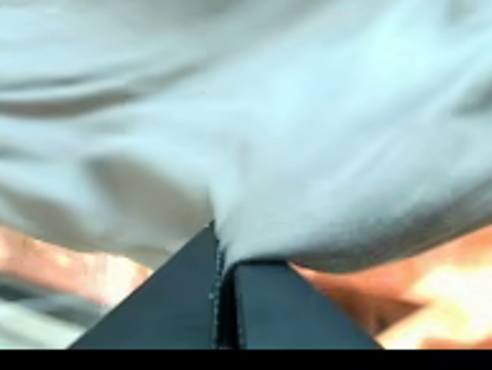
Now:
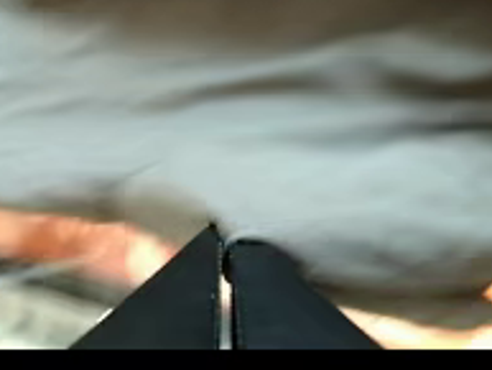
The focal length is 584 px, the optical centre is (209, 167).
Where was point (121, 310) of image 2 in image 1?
on the gripper
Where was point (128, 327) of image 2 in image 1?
on the gripper
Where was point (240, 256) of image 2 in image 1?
on the gripper
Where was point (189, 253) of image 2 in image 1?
on the gripper
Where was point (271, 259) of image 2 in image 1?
on the gripper
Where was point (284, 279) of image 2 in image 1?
on the gripper
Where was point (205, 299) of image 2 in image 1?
on the gripper
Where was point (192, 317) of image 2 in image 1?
on the gripper
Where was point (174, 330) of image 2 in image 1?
on the gripper
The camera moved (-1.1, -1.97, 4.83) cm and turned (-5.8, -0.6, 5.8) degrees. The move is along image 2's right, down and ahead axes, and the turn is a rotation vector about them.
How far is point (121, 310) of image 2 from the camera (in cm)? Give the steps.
Same point in image 1: it moves with the camera, so can't triangulate
Depth by eye ≈ 11.2 cm
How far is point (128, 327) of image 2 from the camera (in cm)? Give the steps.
Same point in image 1: it moves with the camera, so can't triangulate
Depth by eye ≈ 10.5 cm
